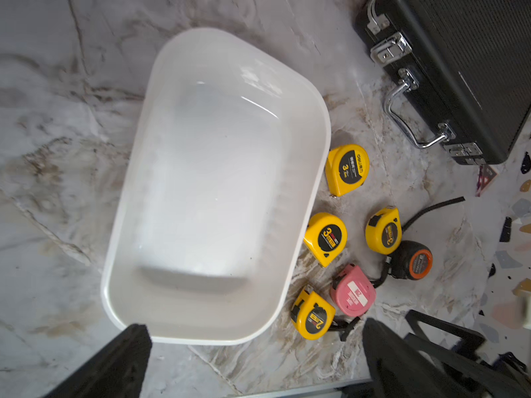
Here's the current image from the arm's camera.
gripper-frame offset to the black case near 487,46? Answer: Right: 11 inches, up: 5 inches and forward: 10 inches
